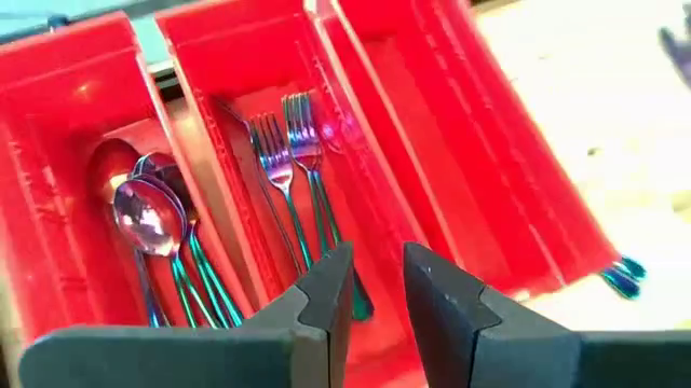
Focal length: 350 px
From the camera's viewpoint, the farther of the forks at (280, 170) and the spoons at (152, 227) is the forks.
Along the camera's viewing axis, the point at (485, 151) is 30.6cm out.
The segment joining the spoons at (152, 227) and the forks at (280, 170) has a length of 11.4cm.
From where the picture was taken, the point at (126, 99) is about 30.6cm away.
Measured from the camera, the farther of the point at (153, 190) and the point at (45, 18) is the point at (45, 18).
